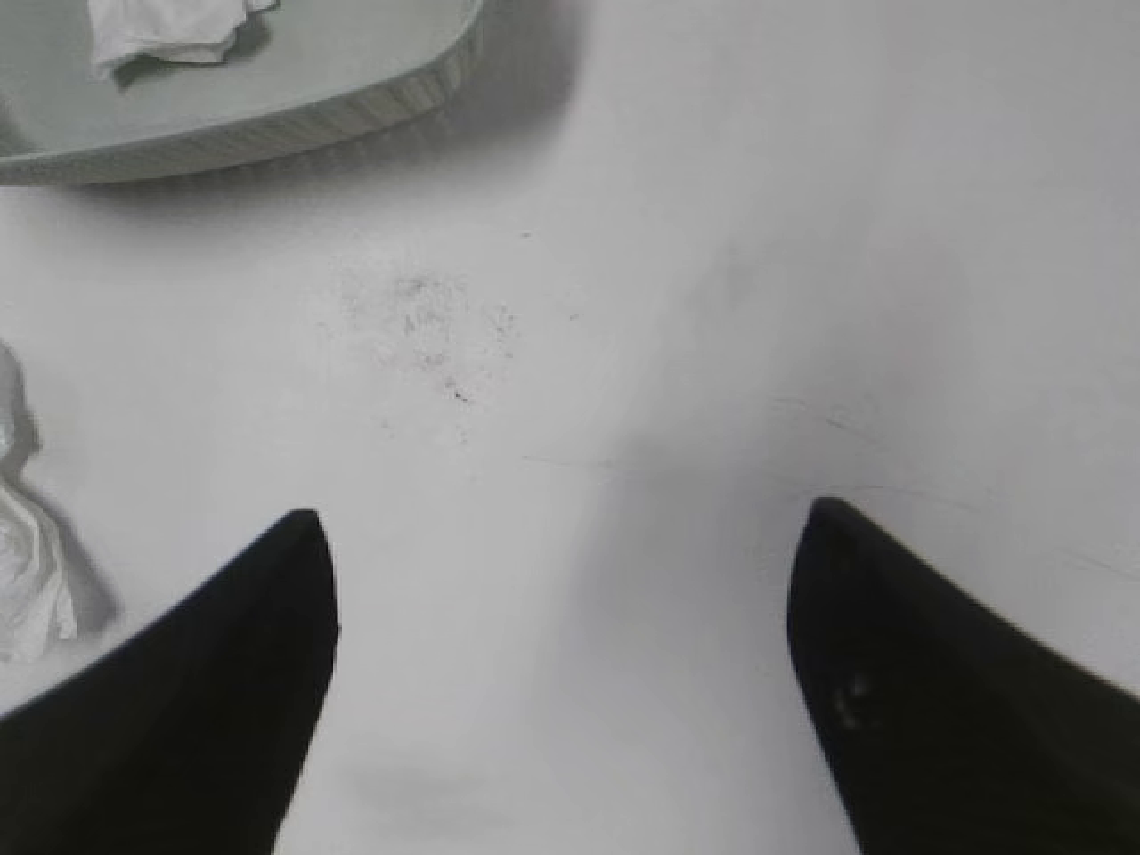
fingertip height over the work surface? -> I'd estimate 20.7 centimetres.
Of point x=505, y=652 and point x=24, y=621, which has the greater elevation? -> It's point x=24, y=621.
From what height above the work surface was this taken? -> It's 32.4 centimetres up.
